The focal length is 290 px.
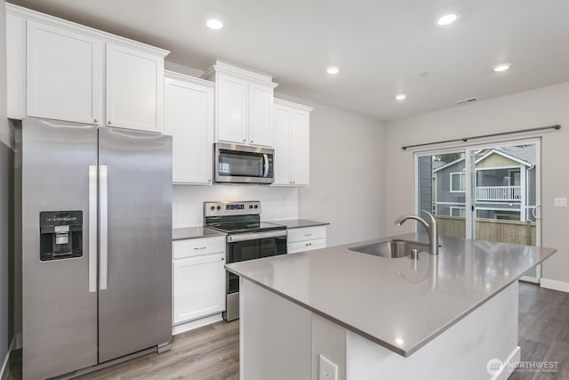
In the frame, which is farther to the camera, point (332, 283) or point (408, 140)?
point (408, 140)

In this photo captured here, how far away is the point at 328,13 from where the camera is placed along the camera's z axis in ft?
7.33

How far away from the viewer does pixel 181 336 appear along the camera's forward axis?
2578 millimetres

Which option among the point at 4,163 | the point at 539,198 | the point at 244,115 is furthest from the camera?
the point at 539,198

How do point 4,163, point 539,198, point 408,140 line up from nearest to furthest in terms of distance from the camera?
point 4,163 < point 539,198 < point 408,140

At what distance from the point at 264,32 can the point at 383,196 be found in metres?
4.07

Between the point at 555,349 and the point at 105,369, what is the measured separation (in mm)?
3525

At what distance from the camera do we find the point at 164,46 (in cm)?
276

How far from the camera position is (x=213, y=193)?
11.0 feet

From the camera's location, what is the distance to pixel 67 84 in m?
2.13

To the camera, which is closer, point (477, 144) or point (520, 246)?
point (520, 246)

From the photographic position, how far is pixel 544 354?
227 cm

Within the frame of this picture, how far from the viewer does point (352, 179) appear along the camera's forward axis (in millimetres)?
5035

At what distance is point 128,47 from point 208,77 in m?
0.88

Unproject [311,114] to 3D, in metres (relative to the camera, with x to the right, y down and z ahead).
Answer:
(0.42, -1.16, 4.44)

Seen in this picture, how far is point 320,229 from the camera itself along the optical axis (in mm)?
3697

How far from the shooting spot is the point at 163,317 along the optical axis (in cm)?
232

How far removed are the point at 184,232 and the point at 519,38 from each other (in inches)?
141

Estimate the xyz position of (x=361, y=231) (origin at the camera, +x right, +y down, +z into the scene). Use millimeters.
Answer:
(1375, 747, 5152)

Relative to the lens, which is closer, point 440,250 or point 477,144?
point 440,250

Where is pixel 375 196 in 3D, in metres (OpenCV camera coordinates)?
(1.72, 0.12, 5.45)

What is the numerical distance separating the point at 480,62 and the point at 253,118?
8.20 ft

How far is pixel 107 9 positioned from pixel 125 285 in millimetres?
2081
